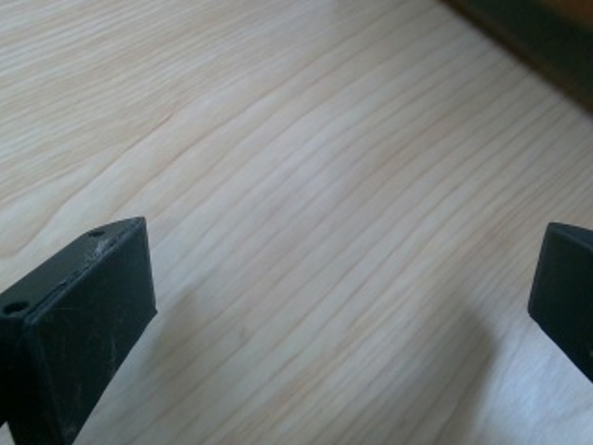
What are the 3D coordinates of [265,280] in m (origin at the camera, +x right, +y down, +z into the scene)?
(-0.008, 0.016, 0.108)

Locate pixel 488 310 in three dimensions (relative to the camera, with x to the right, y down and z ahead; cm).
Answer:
(5.2, 2.4, 10.7)

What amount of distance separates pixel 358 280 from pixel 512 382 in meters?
0.046

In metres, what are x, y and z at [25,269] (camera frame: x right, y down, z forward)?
(-0.072, 0.013, 0.107)

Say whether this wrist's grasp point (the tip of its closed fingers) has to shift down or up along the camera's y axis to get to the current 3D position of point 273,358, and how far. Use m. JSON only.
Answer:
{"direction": "down", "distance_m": 0.027}

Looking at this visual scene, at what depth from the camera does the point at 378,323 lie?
10.5 centimetres

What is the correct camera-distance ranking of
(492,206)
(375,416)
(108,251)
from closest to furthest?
(108,251)
(375,416)
(492,206)

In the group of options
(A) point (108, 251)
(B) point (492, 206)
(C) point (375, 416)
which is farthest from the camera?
(B) point (492, 206)

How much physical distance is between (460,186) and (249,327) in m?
0.076

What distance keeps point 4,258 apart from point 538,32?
0.646 ft

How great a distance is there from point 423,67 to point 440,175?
0.148ft

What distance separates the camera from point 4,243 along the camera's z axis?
110 mm

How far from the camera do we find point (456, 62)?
145 millimetres

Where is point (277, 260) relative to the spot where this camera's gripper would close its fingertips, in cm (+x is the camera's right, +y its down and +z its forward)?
(-1.8, 0.4, -0.2)

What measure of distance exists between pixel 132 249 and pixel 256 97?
2.95 inches

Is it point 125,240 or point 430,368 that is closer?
point 125,240

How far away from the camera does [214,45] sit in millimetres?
144

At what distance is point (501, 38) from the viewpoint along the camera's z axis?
151mm

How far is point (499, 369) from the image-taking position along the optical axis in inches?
3.96

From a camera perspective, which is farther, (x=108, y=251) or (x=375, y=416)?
(x=375, y=416)

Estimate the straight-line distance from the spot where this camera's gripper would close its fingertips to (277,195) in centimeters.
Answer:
2.4

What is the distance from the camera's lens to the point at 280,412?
0.312ft

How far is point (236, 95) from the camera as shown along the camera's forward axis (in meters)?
0.135

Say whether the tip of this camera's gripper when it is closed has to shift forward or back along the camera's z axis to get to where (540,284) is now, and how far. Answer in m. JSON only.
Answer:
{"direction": "back", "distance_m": 0.026}

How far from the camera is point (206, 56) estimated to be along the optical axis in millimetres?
142

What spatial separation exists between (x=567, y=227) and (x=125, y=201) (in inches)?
4.41

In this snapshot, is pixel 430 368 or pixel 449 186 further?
pixel 449 186
